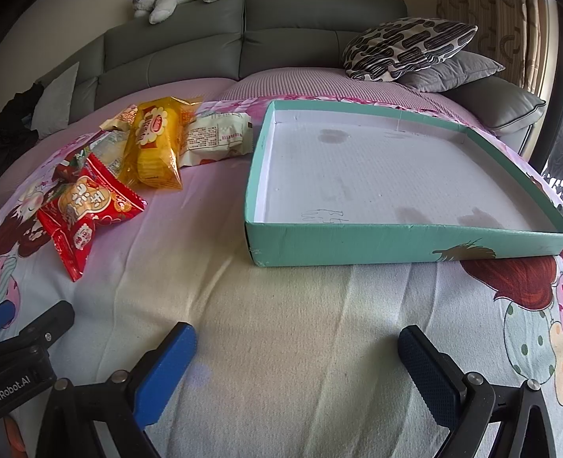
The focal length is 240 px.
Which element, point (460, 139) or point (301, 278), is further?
point (460, 139)

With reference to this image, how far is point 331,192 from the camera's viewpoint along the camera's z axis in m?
0.171

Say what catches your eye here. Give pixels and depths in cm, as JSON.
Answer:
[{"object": "box", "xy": [402, 235], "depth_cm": 10.6}]

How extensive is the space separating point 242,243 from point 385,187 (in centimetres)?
11.7

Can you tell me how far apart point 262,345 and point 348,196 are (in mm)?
116

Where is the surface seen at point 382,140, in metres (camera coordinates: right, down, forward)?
(0.112, -0.104, 0.246)

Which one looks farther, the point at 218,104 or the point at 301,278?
the point at 218,104

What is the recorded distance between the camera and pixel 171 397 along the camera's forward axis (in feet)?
0.253

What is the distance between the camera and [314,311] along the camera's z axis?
0.107 m

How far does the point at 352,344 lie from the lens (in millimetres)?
93

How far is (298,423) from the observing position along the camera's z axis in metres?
0.070

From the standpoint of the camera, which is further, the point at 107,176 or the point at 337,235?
the point at 107,176

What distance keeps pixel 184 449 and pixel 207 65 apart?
112.6 centimetres

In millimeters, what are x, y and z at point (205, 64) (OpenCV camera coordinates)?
(-326, -703, 819)

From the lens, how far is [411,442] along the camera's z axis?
0.186ft

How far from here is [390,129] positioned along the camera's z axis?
277 mm

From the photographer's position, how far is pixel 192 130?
215mm

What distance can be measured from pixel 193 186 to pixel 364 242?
0.468 ft
